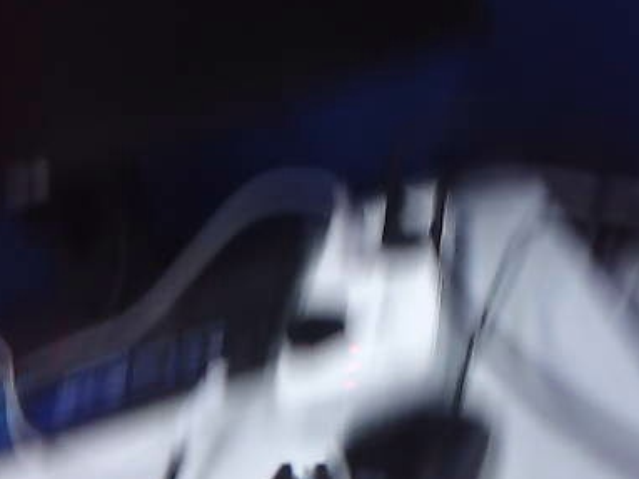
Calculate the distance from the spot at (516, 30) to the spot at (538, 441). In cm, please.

About 37.2 centimeters, straight-line.

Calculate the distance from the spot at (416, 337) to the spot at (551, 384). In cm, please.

About 7.8 centimeters, straight-line.

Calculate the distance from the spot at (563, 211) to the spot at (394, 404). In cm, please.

About 25.9 centimeters, straight-line.

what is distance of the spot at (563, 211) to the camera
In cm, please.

Maybe 58.7 centimeters.

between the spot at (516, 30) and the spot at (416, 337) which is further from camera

The spot at (516, 30) is the farther one.

